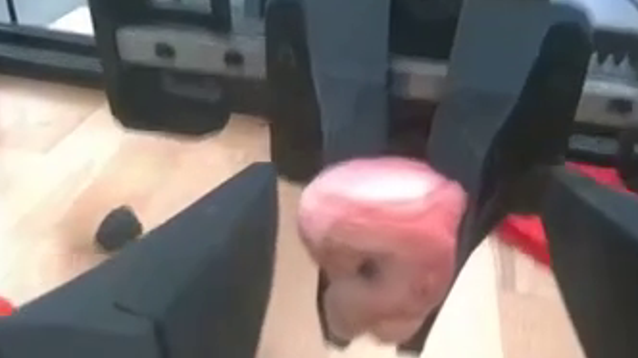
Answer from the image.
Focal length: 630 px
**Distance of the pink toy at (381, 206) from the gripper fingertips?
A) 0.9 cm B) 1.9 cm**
B) 1.9 cm

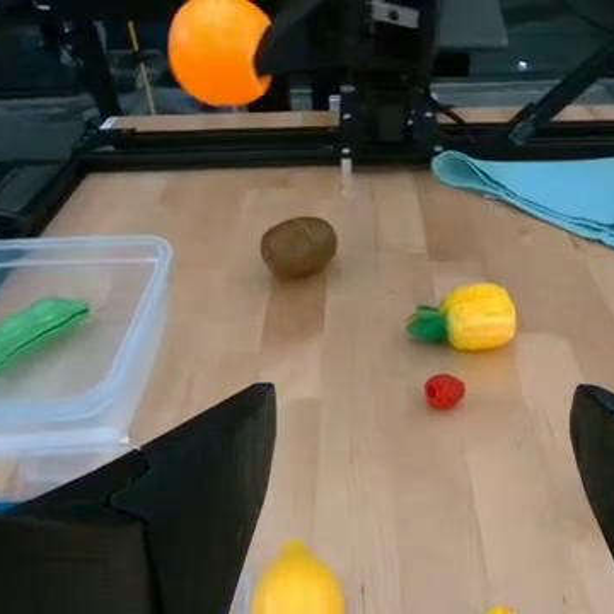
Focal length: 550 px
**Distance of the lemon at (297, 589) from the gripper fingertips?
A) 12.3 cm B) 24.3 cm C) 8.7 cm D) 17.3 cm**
D) 17.3 cm

